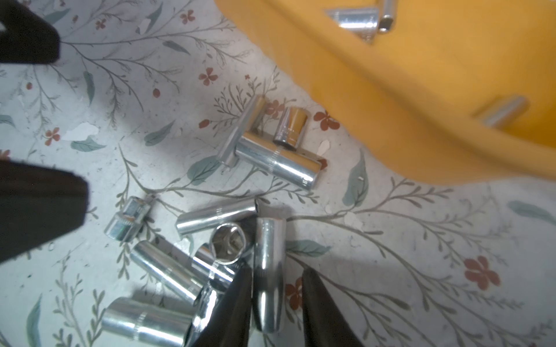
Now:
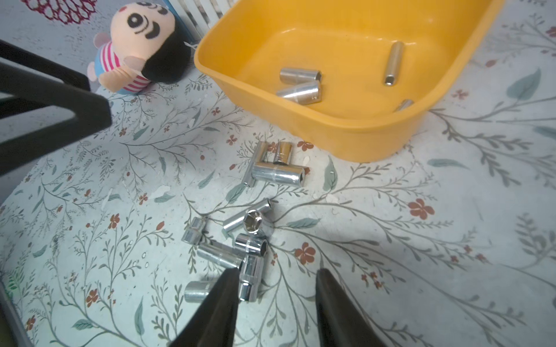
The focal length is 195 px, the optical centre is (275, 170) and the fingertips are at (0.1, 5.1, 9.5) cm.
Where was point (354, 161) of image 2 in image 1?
[398, 172]
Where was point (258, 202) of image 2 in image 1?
[239, 197]
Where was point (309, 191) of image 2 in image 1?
[320, 199]
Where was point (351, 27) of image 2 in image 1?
out of view
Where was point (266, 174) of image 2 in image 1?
[261, 158]
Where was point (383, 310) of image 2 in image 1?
out of view
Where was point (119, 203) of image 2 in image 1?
[11, 133]
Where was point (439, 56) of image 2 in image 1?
out of view
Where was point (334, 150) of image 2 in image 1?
[373, 145]
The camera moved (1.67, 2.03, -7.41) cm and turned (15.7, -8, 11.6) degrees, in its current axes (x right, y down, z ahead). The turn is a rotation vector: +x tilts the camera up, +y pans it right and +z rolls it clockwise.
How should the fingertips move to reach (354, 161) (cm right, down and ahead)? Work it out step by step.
In image 1: (398, 172)
Lens distortion: small
Corrected for the turn = (398, 172) rotated by (-15.7, 8, -11.6) degrees = (447, 198)
Shift in x = 447 - 354 = 93 px
Pixels from centre = 447 - 275 = 172 px
Depth = (focal length · move right - pixels from centre · move ahead) / shift = (195 · 1.67 - 172 · (-7.41)) / 93 = (325.65 - (-1274.52)) / 93 = 1600.17 / 93 = 17.2 cm
Right of the camera = (x - centre x) · depth / focal length = (354 - 275) · 17.2 / 195 = 7.0 cm
Down from the camera = (y - centre y) · depth / focal length = (161 - 170) · 17.2 / 195 = -0.8 cm
Offset = (right, down, depth) - fingertips = (7.0, -0.8, 17.2) - (0.1, 5.1, 9.5) = (6.9, -5.9, 7.7) cm
Between the fingers? no
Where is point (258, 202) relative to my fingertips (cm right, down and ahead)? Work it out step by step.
In image 1: (239, 197)
Lens distortion: small
Corrected for the turn = (239, 197) rotated by (-15.7, 8, -11.6) degrees = (277, 259)
Shift in y = 259 - 202 = 57 px
Pixels from centre = 259 - 170 = 89 px
Depth = (focal length · move down - pixels from centre · move ahead) / shift = (195 · 2.03 - 89 · (-7.41)) / 57 = (395.85 - (-659.49)) / 57 = 1055.34 / 57 = 18.5 cm
Right of the camera ≈ -1.6 cm
Down from the camera ≈ 2.9 cm
Offset = (right, down, depth) - fingertips = (-1.6, 2.9, 18.5) - (0.1, 5.1, 9.5) = (-1.7, -2.2, 9.0) cm
Between the fingers? no
